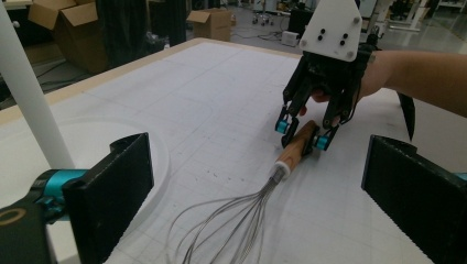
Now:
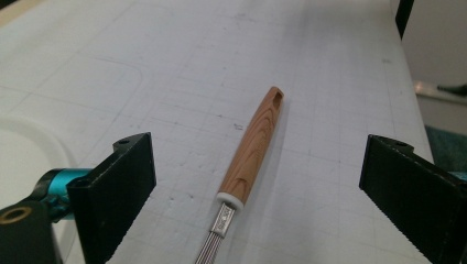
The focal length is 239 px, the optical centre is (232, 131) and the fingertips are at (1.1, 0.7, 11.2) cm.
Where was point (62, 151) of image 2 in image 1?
[162, 142]
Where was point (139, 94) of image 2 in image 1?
[210, 120]
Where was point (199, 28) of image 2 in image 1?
[253, 89]
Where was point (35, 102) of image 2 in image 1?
[144, 116]
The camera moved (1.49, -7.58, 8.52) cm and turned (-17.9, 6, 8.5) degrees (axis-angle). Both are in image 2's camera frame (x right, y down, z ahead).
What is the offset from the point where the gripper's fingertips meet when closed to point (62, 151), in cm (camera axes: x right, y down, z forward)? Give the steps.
Same point in image 1: (162, 142)
Lens distortion: small
Without the rotation = (162, 142) rotated by (17.9, -6, -8.5) degrees = (128, 78)
Shift in y = 78 − 151 = -73 px
Pixels from centre = 78 − 131 = -53 px
Depth = (focal length × move down − pixels from centre × move ahead) ÷ shift = (239 × (-7.58) − (-53) × 8.52) ÷ (-73) = (-1811.62 − (-451.56)) ÷ (-73) = -1360.06 ÷ (-73) = 18.6 cm
Right of the camera ≈ -13.4 cm
Down from the camera ≈ 1.6 cm
From the fingertips = (right, down, depth) − fingertips = (-13.4, 1.6, 18.6) − (1.1, 0.7, 11.2) = (-14.5, 0.9, 7.4) cm
Between the fingers? no
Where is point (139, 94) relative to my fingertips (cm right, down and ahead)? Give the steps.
Same point in image 1: (210, 120)
Lens distortion: small
Without the rotation = (210, 120) rotated by (17.9, -6, -8.5) degrees = (175, 47)
Shift in y = 47 − 94 = -47 px
Pixels from centre = 47 − 131 = -84 px
Depth = (focal length × move down − pixels from centre × move ahead) ÷ shift = (239 × (-7.58) − (-84) × 8.52) ÷ (-47) = (-1811.62 − (-715.68)) ÷ (-47) = -1095.94 ÷ (-47) = 23.3 cm
Right of the camera = (x − centre x) × depth ÷ focal length = (139 − 232) × 23.3 ÷ 239 = -9.1 cm
Down from the camera = (y − centre y) × depth ÷ focal length = (94 − 131) × 23.3 ÷ 239 = -3.6 cm
From the fingertips = (right, down, depth) − fingertips = (-9.1, -3.6, 23.3) − (1.1, 0.7, 11.2) = (-10.2, -4.3, 12.1) cm
Between the fingers? no
